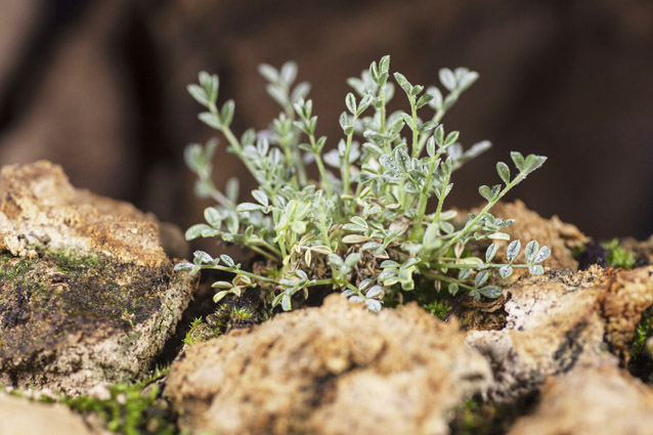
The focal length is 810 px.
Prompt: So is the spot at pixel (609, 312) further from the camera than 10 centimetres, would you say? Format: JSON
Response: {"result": true}

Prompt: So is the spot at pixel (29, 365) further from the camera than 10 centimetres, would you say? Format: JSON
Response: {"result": true}

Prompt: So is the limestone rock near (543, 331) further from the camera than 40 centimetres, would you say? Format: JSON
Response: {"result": false}

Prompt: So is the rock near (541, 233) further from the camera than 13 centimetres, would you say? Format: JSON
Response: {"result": true}

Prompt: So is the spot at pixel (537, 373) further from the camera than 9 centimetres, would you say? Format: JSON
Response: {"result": true}

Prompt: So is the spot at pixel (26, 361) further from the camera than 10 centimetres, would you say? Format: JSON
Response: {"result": true}

